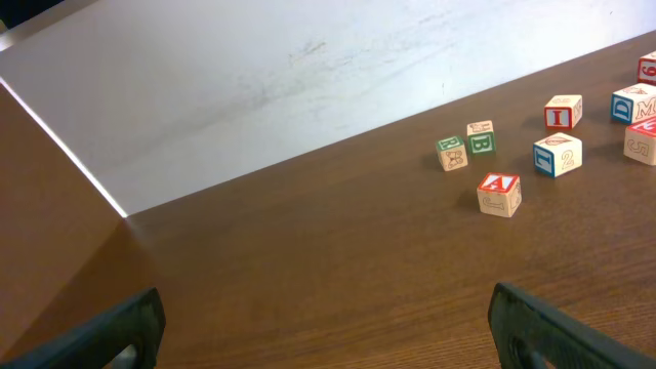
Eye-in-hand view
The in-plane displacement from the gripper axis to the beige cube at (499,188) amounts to 16.2 cm to the right and 6.9 cm down.
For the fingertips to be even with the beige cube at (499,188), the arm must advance 21.1 cm.
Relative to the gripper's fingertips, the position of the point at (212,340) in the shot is lower.
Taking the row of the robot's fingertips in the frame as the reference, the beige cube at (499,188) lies above it.
